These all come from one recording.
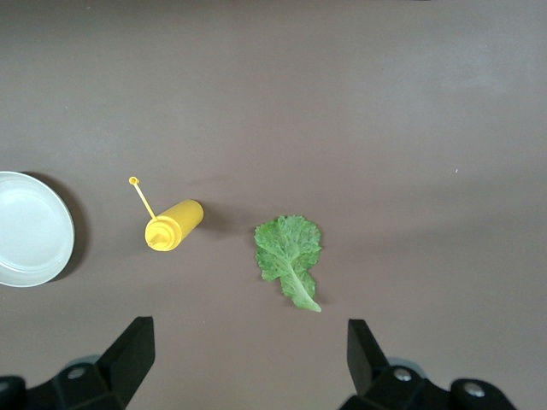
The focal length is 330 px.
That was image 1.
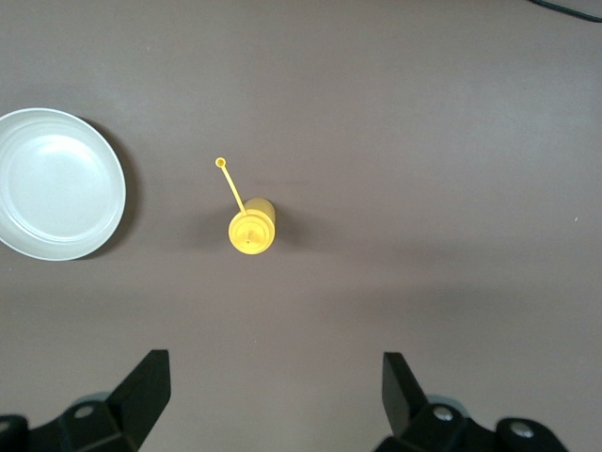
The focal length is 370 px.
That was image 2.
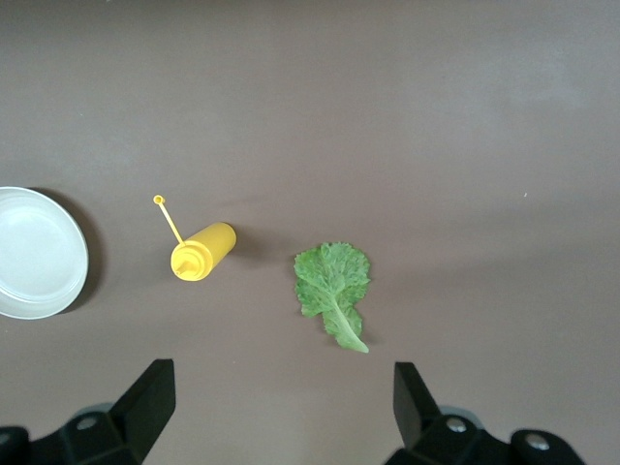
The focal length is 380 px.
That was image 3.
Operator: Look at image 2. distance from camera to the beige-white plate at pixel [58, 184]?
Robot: 0.489 m
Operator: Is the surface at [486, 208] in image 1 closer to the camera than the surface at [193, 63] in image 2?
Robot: no
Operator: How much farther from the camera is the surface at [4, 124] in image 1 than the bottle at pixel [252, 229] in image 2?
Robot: 0.174 m
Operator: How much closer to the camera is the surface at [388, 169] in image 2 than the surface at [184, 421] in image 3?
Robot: 0.106 m
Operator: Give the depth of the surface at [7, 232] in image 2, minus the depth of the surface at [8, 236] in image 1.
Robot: -0.079 m
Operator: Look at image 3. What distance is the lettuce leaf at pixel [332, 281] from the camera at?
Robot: 0.547 m
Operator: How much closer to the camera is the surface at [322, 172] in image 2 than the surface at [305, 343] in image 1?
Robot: 0.097 m
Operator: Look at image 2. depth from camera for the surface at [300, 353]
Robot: 0.552 m
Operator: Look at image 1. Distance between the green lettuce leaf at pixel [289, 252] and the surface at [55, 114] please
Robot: 0.445 m
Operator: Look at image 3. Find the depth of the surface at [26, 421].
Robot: 0.618 m
